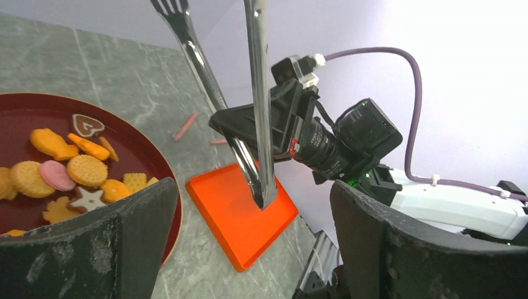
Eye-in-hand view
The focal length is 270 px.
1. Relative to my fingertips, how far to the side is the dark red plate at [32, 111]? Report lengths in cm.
32.0 cm to the left.
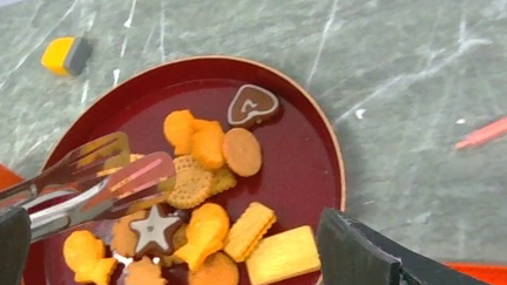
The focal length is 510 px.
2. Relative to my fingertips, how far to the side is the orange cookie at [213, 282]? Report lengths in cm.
2.1 cm to the right.
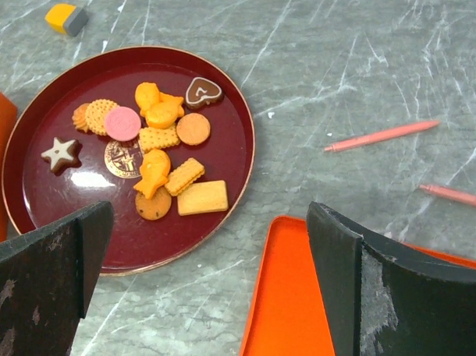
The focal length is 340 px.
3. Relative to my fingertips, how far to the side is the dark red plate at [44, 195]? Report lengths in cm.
20.8 cm to the left.
